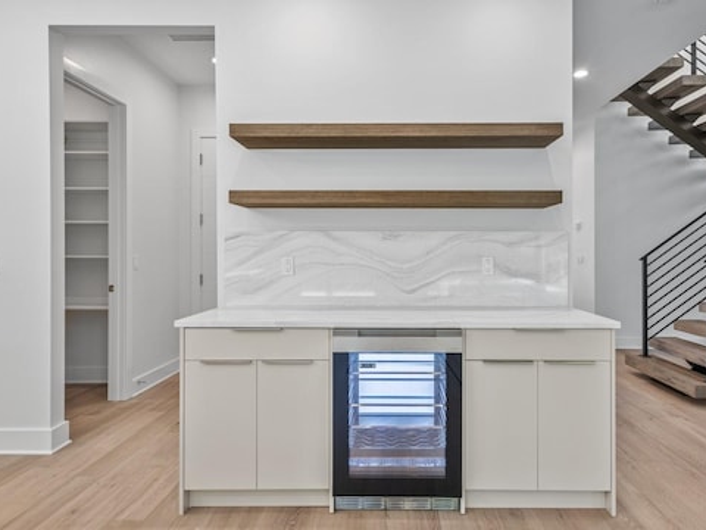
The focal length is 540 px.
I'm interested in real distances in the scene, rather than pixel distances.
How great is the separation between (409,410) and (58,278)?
2.31m

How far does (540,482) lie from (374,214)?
1.63 m

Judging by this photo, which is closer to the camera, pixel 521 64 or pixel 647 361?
pixel 521 64

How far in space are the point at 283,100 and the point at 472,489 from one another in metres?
2.29

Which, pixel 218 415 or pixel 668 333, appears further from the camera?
pixel 668 333

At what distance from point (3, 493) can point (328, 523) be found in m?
1.66

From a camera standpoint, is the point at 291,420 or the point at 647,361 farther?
the point at 647,361

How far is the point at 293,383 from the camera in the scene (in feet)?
8.36

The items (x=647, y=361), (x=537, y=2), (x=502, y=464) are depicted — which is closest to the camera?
(x=502, y=464)

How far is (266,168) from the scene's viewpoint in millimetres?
3152

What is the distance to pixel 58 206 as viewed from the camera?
11.3ft

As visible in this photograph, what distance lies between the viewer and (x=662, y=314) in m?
6.62

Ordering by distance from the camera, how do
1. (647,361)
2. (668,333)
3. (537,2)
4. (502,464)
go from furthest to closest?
(668,333)
(647,361)
(537,2)
(502,464)

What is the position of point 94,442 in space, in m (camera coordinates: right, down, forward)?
(-1.62, 1.12, 3.55)

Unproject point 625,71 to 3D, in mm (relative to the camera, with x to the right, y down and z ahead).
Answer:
(2250, -1595, 4339)

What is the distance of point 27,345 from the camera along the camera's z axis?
11.0 feet

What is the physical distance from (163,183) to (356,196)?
2.81m

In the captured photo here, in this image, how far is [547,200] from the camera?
2.79m

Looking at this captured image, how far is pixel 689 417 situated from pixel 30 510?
164 inches

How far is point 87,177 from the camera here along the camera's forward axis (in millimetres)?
4984

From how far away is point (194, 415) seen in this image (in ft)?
8.46

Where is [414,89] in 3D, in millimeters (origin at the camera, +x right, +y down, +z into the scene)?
(351, -1002, 3086)

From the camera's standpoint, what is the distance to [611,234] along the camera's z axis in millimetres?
6576
